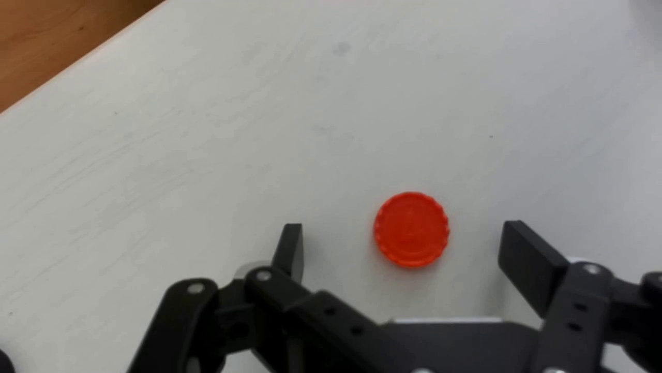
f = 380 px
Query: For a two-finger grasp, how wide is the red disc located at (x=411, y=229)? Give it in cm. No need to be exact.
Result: The physical width of the red disc located at (x=411, y=229) comes out to 3 cm.
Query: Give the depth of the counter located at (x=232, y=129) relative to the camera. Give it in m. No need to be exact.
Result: From where the picture was taken, the counter located at (x=232, y=129) is about 0.16 m away.
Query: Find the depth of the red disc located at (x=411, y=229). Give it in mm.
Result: The distance from the camera to the red disc located at (x=411, y=229) is 162 mm.
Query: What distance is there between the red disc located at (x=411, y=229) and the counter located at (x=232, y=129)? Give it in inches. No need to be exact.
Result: Taking depth into account, the red disc located at (x=411, y=229) and the counter located at (x=232, y=129) are 3 in apart.
